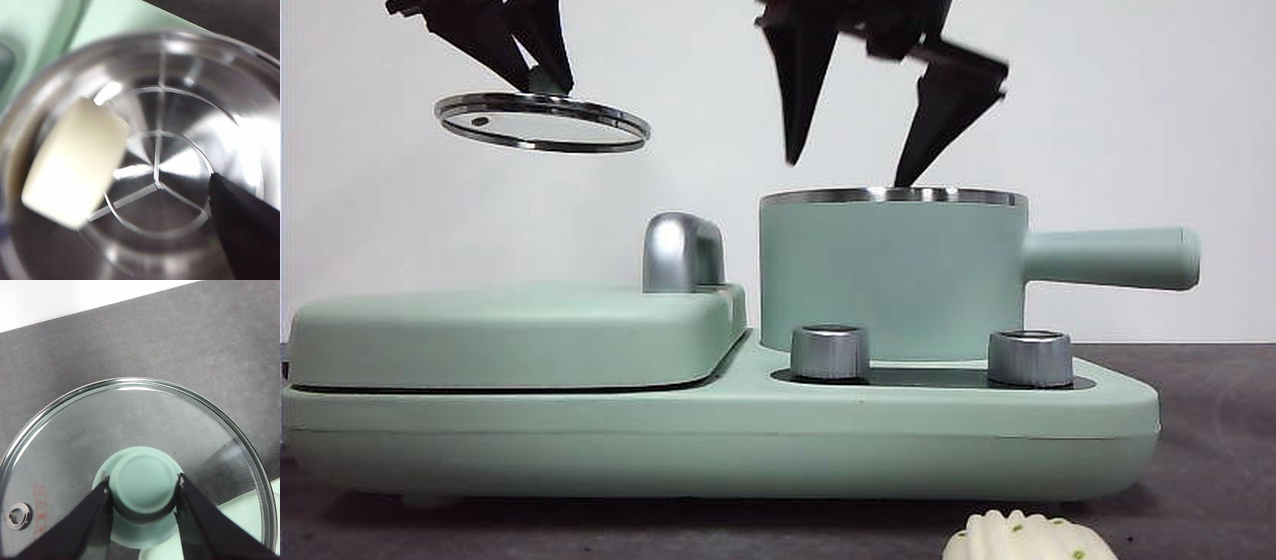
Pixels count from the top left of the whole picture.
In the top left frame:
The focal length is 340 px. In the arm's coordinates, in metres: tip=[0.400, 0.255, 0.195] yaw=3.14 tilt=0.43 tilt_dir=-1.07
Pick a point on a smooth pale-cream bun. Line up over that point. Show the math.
Smooth pale-cream bun: at (75, 163)
Where the gripper would land: (121, 169)
Error right in the image ≈ -0.019 m
Error up in the image ≈ 0.003 m
Image right, in the arm's axes = (cos(yaw), sin(yaw)) = (cos(3.14), sin(3.14)) = (-1.000, 0.002)
Image up, in the arm's axes = (-sin(yaw), cos(yaw)) = (-0.002, -1.000)
Move = error right × image right + error up × image up = -0.019 × (-1.000, 0.002) + 0.003 × (-0.002, -1.000) = (0.019, -0.003) m
Target = tip + move = (0.400, 0.255) + (0.019, -0.003) = (0.419, 0.252) m
Distance to move = √(0.019² + (-0.003)²) = 0.019 m
Lined up already (within 0.02 m)? 0.019 < 0.02, so yes
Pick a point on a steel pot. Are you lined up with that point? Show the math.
Steel pot: at (189, 150)
Where the gripper would land: (121, 169)
Error right in the image ≈ 0.032 m
Error up in the image ≈ 0.006 m
Image right, in the arm's axes = (cos(yaw), sin(yaw)) = (cos(3.14), sin(3.14)) = (-1.000, 0.002)
Image up, in the arm's axes = (-sin(yaw), cos(yaw)) = (-0.002, -1.000)
Move = error right × image right + error up × image up = 0.032 × (-1.000, 0.002) + 0.006 × (-0.002, -1.000) = (-0.032, -0.006) m
Target = tip + move = (0.400, 0.255) + (-0.032, -0.006) = (0.368, 0.249) m
Distance to move = √((-0.032)² + (-0.006)²) = 0.033 m
Lined up (within 0.02 m)? 0.033 ≥ 0.02, so no
